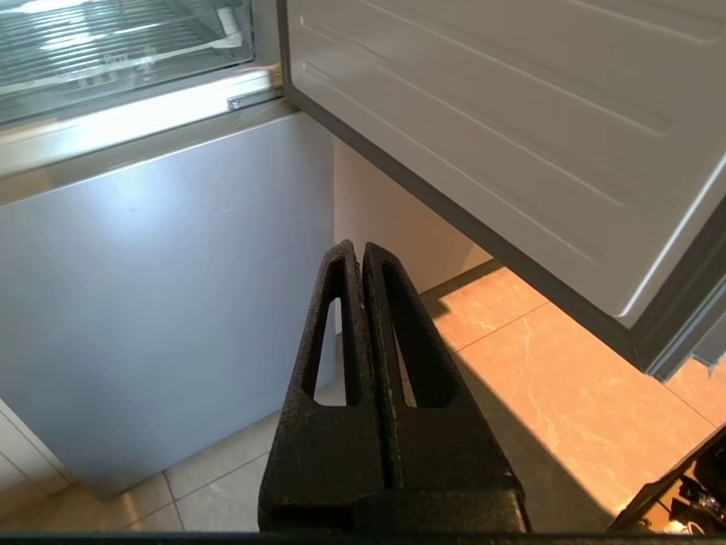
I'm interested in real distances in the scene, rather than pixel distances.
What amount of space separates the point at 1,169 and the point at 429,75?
1.752 feet

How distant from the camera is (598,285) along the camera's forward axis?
39.1 centimetres

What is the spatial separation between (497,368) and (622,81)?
3.736ft

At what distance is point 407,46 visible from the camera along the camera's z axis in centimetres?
45.3

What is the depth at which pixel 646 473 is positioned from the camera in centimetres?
117.6

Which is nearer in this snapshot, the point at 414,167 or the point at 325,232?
the point at 414,167

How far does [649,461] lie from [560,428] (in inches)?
7.89

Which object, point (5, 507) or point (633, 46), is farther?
point (5, 507)

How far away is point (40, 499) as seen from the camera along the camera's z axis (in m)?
1.040

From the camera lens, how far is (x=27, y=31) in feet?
1.857

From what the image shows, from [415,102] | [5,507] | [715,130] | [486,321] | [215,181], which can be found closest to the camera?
[715,130]

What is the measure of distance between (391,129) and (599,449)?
3.417 feet

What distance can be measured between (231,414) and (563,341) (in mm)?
941

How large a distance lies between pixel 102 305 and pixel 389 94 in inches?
20.77

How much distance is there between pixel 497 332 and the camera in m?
1.451

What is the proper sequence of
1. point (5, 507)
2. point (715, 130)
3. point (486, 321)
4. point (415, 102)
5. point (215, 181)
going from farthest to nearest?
point (486, 321) > point (5, 507) > point (215, 181) > point (415, 102) > point (715, 130)

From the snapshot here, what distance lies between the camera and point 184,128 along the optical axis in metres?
0.671

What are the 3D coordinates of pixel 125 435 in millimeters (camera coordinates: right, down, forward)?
(-478, 327, 934)

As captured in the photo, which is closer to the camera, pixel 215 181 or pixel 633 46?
pixel 633 46

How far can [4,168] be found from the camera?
1.889 ft

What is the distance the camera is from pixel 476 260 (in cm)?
146.7

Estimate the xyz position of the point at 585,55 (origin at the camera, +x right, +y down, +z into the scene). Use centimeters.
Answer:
(13.9, -13.6, 32.0)

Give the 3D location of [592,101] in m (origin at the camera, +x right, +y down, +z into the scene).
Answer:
(0.148, -0.111, 0.331)
